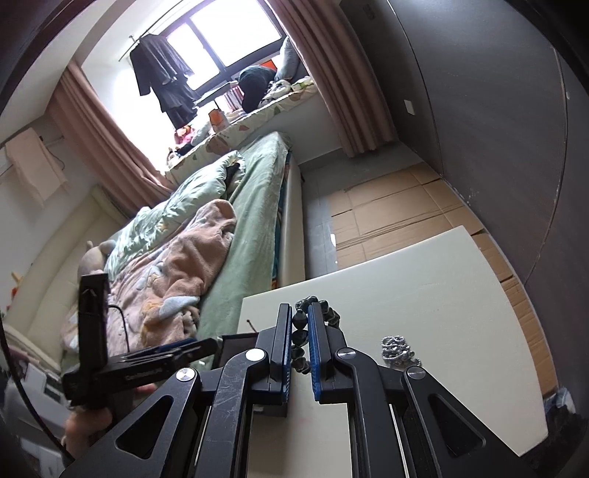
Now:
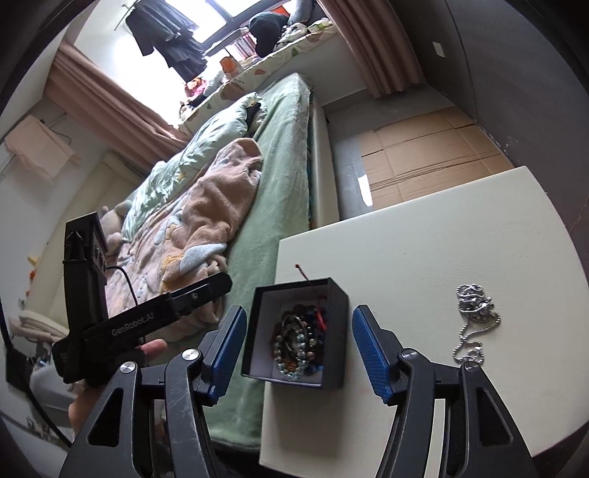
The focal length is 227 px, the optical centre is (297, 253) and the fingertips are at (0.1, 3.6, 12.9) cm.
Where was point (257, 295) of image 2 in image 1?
[221, 342]
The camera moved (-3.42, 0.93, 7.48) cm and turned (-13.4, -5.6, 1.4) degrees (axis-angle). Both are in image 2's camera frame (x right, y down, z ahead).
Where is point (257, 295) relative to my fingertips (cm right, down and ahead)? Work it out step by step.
Match in image 1: (221, 342)
Lens distortion: too large to triangulate
Estimated depth ≈ 28.1 cm
Right of the camera ≈ -5.1 cm
Down from the camera ≈ 5.4 cm
Offset = (right, down, depth) − fingertips = (-5.1, 5.4, 28.1) − (0.1, 3.6, 12.9) = (-5.2, 1.8, 15.2) cm
Is that point where the fingertips would close? no
